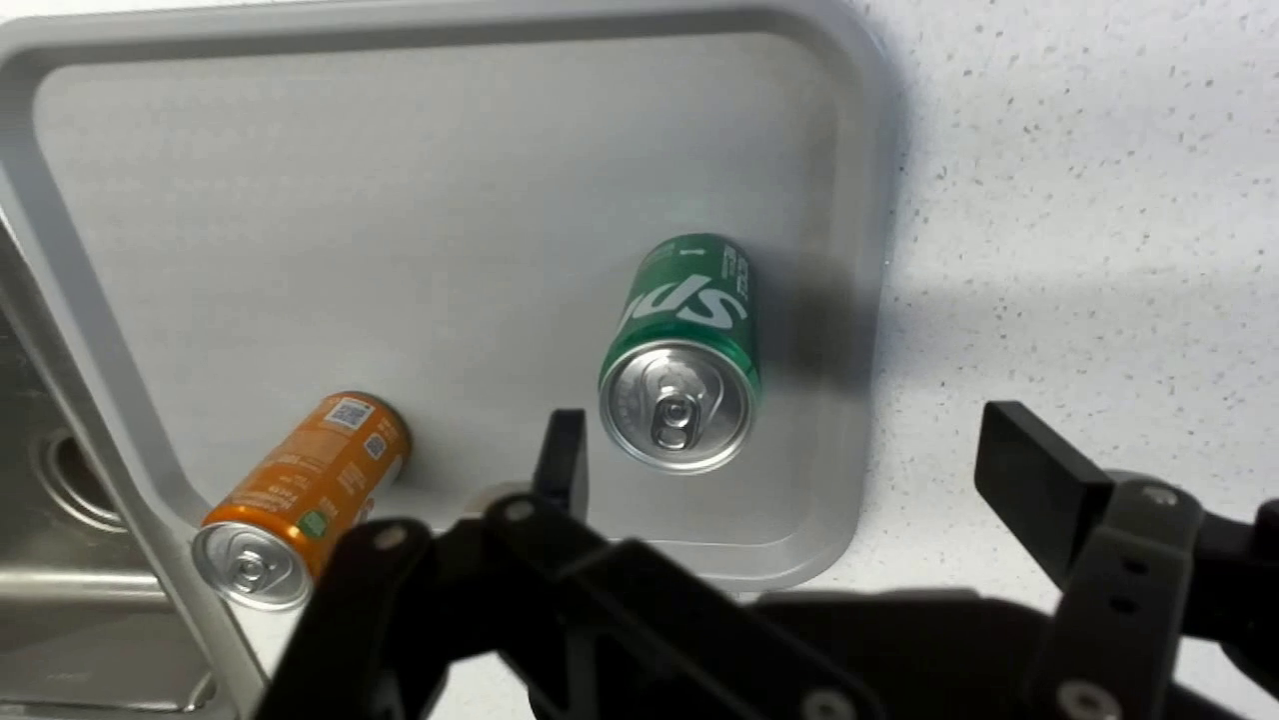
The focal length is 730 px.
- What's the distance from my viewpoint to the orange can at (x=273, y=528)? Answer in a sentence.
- The orange can at (x=273, y=528) sits about 12 inches away.
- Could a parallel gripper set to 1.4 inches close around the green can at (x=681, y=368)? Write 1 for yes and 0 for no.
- 0
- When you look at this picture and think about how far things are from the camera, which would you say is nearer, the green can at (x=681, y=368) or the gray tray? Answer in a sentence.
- That would be the green can.
